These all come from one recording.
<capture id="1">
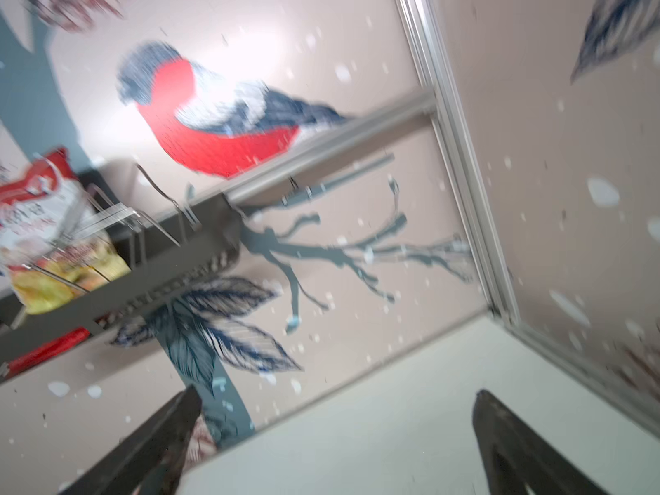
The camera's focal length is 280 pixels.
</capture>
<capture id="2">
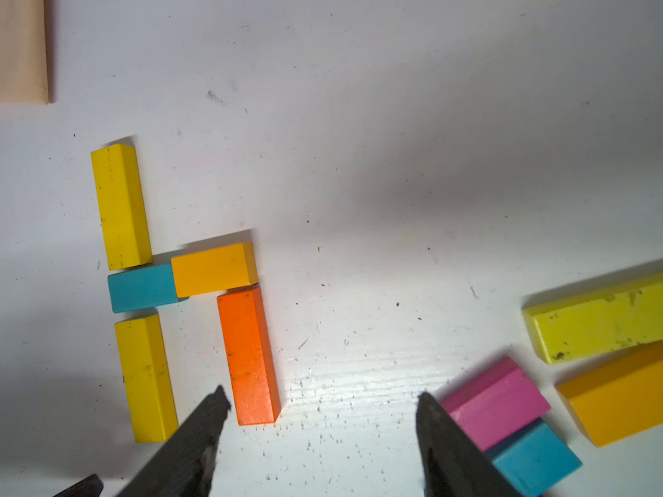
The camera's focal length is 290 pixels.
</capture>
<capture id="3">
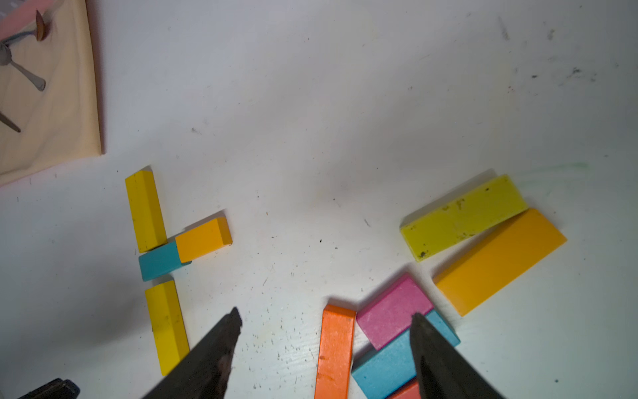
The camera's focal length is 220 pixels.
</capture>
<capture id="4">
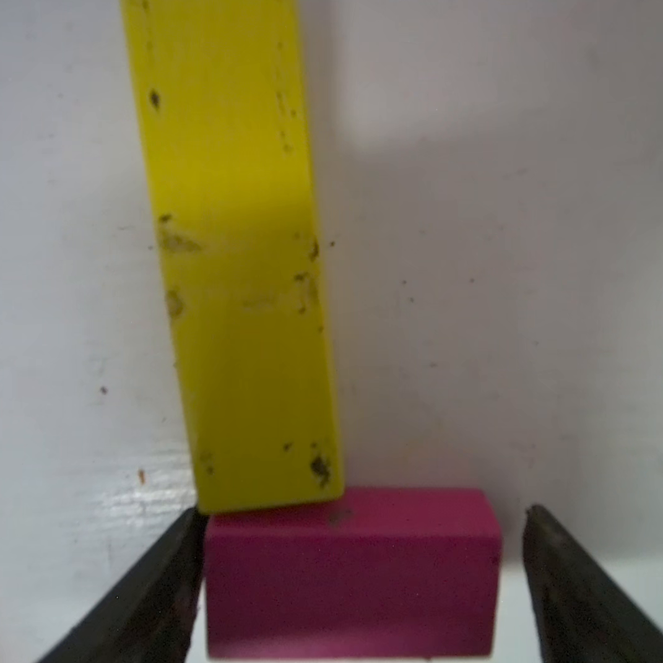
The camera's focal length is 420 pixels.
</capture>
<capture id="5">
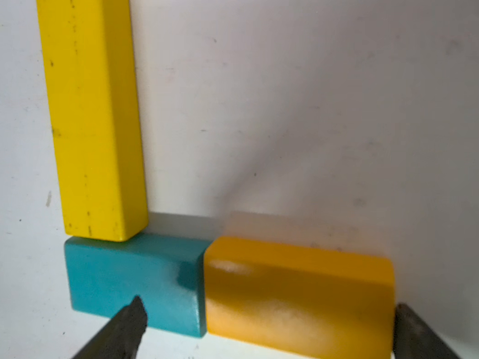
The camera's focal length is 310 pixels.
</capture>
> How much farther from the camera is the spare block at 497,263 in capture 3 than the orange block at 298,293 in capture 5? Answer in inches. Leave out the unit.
2.9
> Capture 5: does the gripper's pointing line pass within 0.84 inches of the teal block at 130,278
no
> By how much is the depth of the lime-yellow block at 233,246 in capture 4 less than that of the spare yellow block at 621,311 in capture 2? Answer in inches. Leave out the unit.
3.4
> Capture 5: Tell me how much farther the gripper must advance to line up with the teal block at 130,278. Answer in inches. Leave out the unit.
0.7
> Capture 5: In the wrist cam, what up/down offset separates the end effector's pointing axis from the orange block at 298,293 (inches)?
0.3 up
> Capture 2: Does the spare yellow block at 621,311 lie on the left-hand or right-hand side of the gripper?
right
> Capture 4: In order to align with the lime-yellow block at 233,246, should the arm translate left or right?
left
